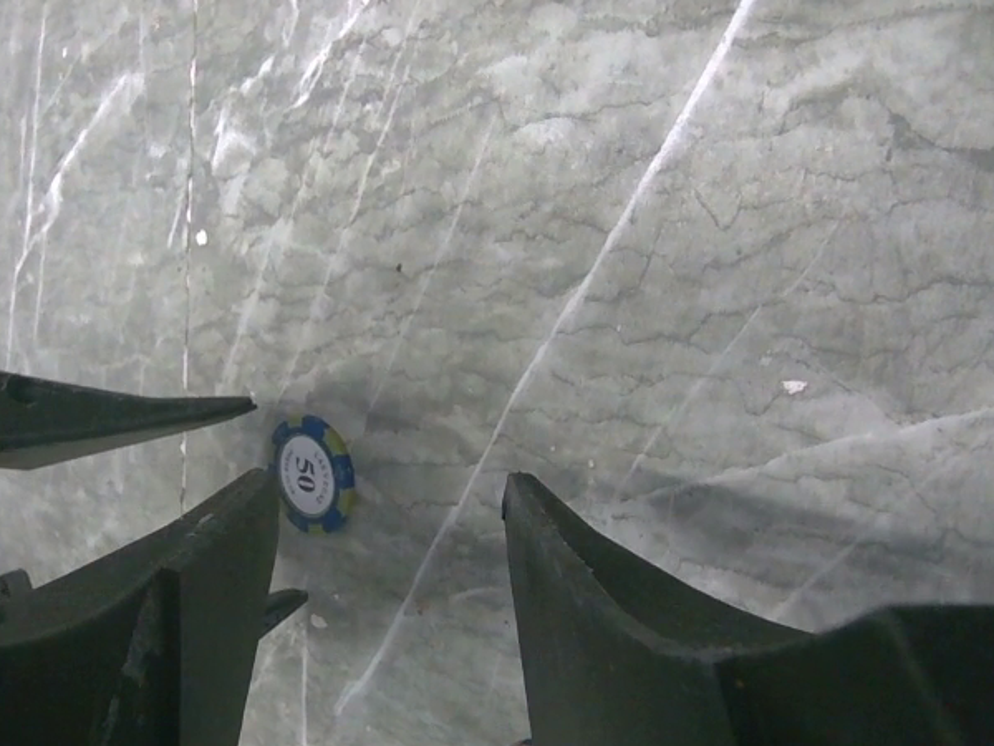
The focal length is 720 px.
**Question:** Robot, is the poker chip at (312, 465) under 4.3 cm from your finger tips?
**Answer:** Nope.

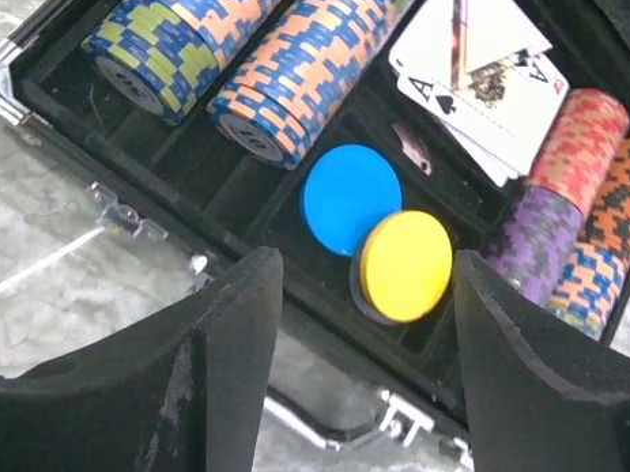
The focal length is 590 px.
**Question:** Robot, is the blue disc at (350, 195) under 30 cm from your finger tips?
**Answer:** Yep.

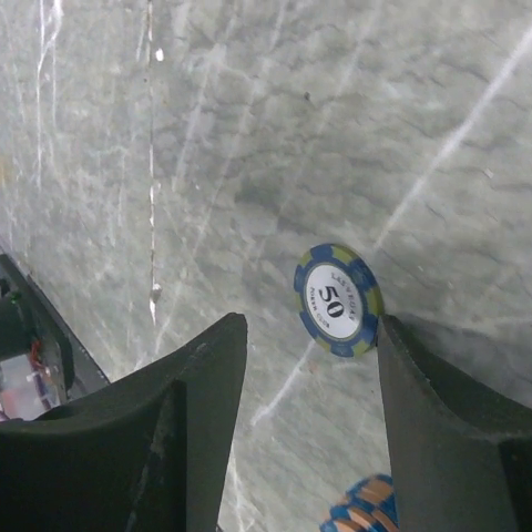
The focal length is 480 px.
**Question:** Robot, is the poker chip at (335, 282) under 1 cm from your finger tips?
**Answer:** Nope.

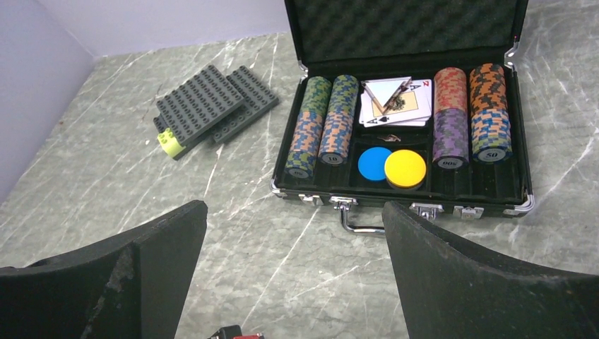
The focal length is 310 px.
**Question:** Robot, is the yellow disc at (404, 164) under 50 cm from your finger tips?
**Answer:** Yep.

